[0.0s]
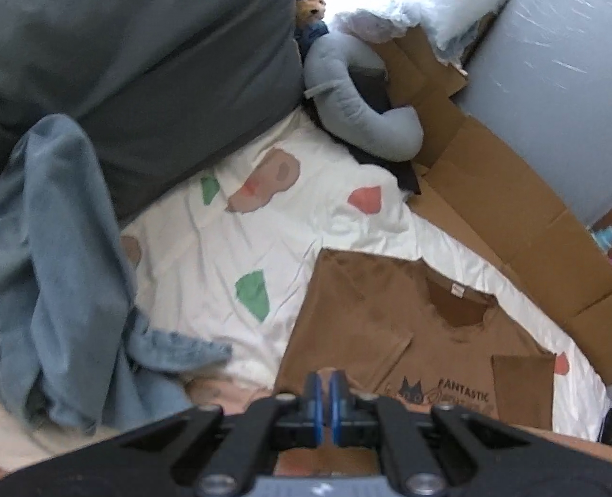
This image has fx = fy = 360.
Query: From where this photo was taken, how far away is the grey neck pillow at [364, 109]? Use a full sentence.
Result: Measured from the camera, the grey neck pillow at [364, 109] is 593 mm away.
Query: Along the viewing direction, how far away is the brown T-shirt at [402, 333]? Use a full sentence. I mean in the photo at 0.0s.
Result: The estimated depth of the brown T-shirt at [402, 333] from the camera is 527 mm.
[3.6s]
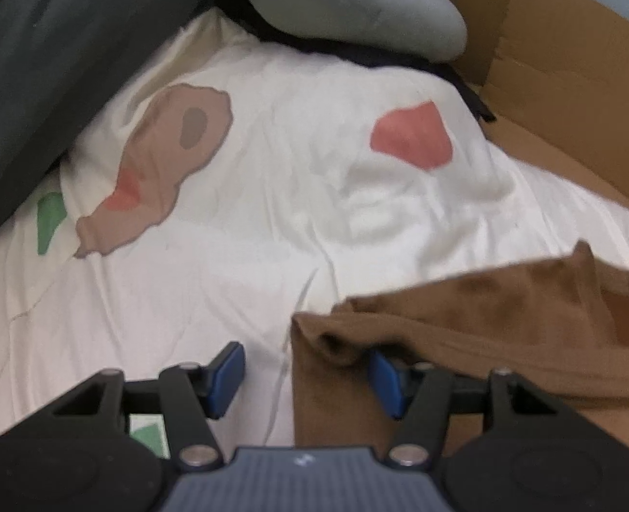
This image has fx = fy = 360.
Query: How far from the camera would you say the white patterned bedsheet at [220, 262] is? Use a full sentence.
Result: The camera is separated from the white patterned bedsheet at [220, 262] by 193 mm.
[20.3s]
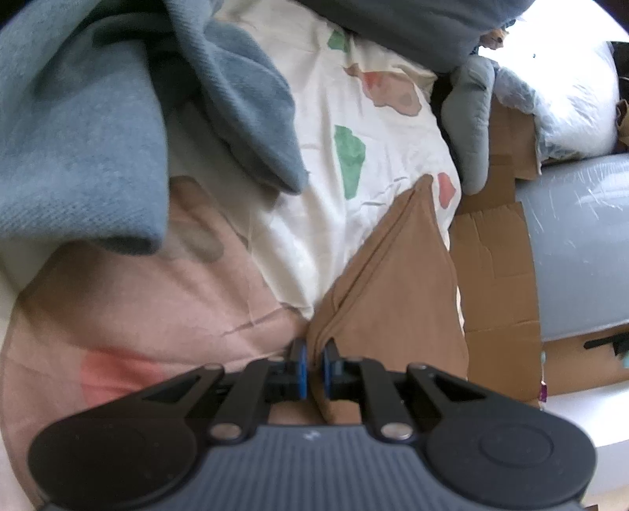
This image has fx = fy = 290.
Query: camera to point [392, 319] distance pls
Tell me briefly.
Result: Point [392, 319] lies at roughly 241 mm from the camera.
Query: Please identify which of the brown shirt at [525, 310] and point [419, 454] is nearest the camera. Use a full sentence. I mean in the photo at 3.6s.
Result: Looking at the brown shirt at [525, 310] and point [419, 454], what sits nearer the lens is point [419, 454].
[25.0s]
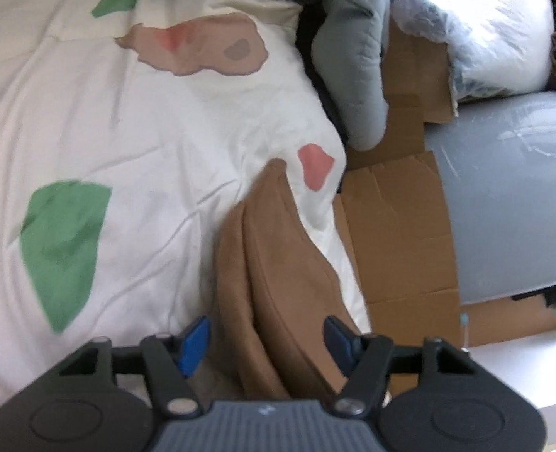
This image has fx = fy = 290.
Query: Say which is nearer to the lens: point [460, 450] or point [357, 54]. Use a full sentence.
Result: Comparing point [460, 450] and point [357, 54], the smaller distance from the camera belongs to point [460, 450].
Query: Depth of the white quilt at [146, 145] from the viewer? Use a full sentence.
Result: Looking through the camera, the white quilt at [146, 145] is about 160 mm away.
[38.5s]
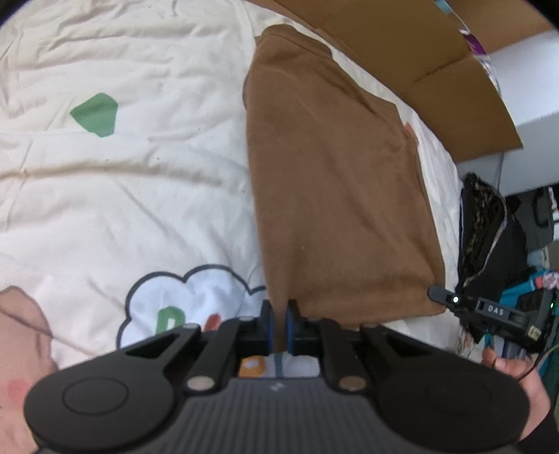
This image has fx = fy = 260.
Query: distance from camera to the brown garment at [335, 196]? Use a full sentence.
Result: The camera is separated from the brown garment at [335, 196] by 229 mm.
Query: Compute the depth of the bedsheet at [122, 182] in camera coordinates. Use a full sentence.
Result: The bedsheet at [122, 182] lies at roughly 166 mm from the camera.
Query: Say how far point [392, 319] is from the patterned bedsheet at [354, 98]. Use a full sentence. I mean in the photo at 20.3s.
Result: Point [392, 319] and the patterned bedsheet at [354, 98] sit about 217 mm from each other.
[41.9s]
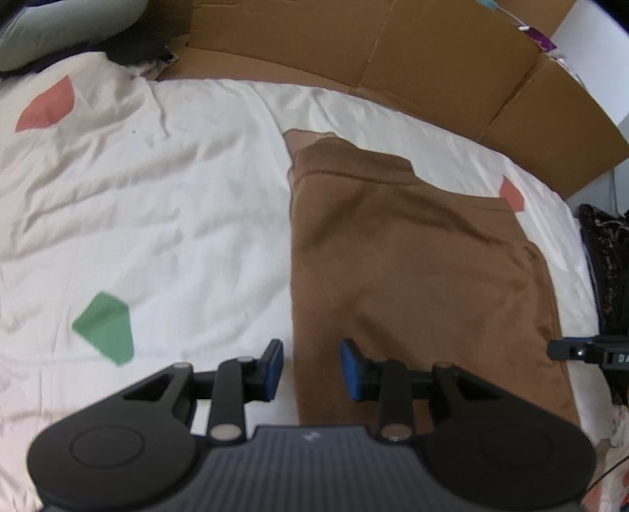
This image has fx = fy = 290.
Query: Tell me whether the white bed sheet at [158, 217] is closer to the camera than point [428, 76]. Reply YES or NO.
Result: YES.
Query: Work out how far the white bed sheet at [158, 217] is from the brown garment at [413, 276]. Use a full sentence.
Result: As the crow flies, the white bed sheet at [158, 217] to the brown garment at [413, 276] is 190 mm.
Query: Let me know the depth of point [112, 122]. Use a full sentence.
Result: From the viewpoint of this photo, point [112, 122] is 211 mm away.
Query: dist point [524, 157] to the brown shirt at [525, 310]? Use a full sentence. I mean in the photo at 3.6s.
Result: The brown shirt at [525, 310] lies at a distance from point [524, 157] of about 254 mm.
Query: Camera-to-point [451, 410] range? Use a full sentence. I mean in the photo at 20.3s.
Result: From the look of it, point [451, 410] is 62 mm from the camera.
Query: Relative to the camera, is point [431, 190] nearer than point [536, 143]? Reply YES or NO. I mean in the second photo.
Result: YES.
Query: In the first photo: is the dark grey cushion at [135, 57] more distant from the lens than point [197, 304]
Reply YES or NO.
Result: NO.
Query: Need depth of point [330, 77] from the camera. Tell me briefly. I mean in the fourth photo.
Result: The camera is separated from point [330, 77] by 319 mm.
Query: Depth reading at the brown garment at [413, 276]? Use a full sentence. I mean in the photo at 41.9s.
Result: The brown garment at [413, 276] is at a depth of 200 mm.
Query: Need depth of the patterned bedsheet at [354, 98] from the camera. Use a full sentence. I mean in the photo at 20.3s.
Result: The range from the camera to the patterned bedsheet at [354, 98] is 252 mm.
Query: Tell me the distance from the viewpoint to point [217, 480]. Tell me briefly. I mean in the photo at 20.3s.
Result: The camera's distance to point [217, 480] comes out to 42 mm.
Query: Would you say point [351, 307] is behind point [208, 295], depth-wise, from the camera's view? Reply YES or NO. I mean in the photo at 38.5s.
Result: YES.
